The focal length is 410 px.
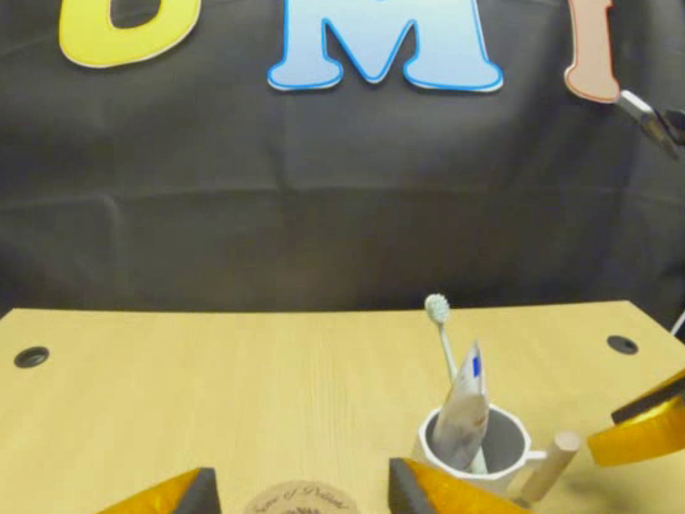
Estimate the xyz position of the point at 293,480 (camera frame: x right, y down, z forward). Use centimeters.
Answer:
(-4.0, 23.2, 31.8)

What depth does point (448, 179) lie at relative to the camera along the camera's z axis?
0.662 m

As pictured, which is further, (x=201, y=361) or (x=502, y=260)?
(x=502, y=260)

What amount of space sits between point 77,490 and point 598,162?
3.078ft

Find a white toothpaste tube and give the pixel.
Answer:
(465, 410)

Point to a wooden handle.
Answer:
(547, 465)

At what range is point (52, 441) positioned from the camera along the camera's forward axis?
12.13 inches

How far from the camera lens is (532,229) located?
67.4 centimetres

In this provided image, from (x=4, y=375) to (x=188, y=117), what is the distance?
1.753ft

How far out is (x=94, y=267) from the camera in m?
0.656

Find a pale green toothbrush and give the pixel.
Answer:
[441,319]

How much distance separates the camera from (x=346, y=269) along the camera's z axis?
69.3 cm

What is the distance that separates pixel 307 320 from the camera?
23.51 inches

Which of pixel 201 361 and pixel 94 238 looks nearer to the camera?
pixel 201 361

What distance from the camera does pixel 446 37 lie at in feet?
1.860

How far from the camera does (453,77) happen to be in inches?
23.34

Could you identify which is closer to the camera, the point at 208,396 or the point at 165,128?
the point at 208,396

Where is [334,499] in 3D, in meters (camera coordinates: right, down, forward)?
(0.000, 0.241, 0.299)

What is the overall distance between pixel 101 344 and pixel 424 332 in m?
0.472

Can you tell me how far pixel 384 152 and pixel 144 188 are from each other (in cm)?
40.5

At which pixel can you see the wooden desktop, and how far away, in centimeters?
(144, 391), 41.5 centimeters
